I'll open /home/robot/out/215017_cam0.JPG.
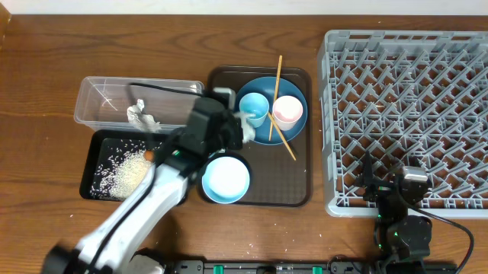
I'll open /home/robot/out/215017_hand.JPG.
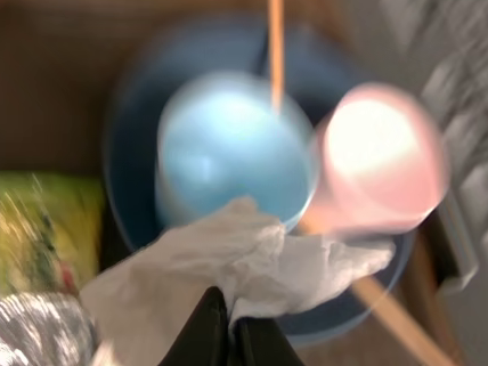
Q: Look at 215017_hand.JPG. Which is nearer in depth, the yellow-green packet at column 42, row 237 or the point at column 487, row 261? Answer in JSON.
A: {"result": "yellow-green packet at column 42, row 237"}
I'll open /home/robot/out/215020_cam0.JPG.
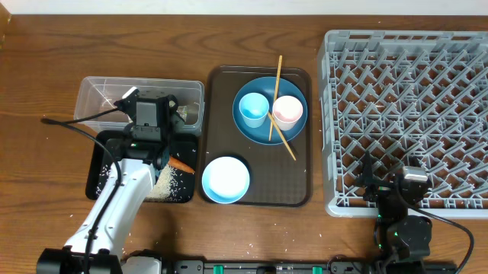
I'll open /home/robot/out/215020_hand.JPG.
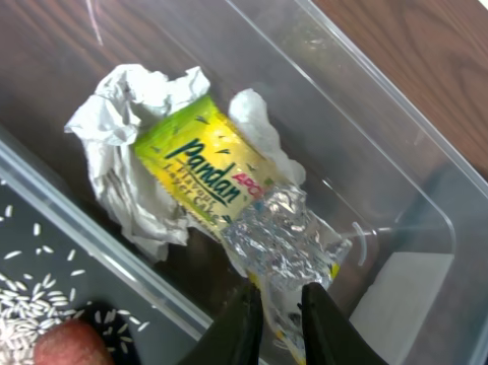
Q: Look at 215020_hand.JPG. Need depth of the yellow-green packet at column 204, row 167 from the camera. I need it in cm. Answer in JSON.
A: {"result_cm": 18.4}
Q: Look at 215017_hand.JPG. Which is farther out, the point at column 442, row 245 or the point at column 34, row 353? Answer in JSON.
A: {"result": "point at column 442, row 245"}
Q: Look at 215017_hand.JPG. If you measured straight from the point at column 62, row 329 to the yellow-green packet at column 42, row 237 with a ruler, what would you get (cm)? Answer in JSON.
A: {"result_cm": 4.9}
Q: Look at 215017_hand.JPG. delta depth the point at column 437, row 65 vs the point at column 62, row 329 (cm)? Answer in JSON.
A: {"result_cm": 9.3}
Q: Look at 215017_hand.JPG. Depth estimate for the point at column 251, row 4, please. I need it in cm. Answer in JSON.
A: {"result_cm": 32.4}
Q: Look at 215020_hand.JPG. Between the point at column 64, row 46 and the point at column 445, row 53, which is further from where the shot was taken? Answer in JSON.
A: {"result": "point at column 445, row 53"}
